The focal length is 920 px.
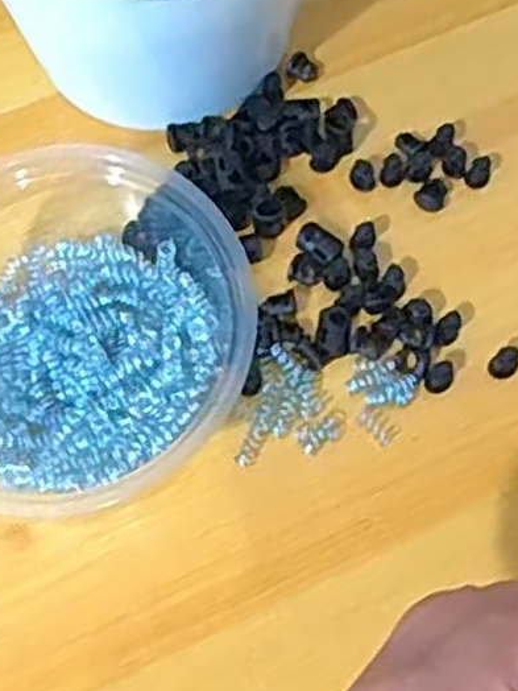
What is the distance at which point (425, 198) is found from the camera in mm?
393

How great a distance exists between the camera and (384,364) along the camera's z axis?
363 mm

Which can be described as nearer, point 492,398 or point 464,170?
point 492,398

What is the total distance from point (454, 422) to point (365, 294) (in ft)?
0.201

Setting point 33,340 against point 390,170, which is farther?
point 390,170

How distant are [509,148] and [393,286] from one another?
0.092 meters

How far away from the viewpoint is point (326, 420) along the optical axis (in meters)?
0.357

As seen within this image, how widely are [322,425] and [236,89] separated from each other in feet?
0.510

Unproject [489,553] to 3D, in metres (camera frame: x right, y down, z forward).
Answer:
(0.084, 0.075, 0.342)

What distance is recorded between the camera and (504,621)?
0.207 meters

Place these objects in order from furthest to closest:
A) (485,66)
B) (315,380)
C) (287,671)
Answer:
(485,66)
(315,380)
(287,671)

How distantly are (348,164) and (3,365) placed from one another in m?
0.168

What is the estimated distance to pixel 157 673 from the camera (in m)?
0.332

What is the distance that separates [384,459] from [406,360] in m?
0.040

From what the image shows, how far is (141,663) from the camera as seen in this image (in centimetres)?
33.3

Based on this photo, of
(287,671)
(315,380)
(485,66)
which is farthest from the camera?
(485,66)

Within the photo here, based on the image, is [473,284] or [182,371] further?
[473,284]

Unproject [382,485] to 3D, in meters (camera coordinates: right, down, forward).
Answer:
(0.047, 0.052, 0.350)

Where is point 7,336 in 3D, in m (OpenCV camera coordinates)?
(-0.096, -0.004, 0.353)

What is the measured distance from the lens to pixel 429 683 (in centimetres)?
19.2

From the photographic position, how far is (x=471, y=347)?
0.369 metres

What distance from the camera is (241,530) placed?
0.345m

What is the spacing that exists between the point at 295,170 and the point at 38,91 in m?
0.140
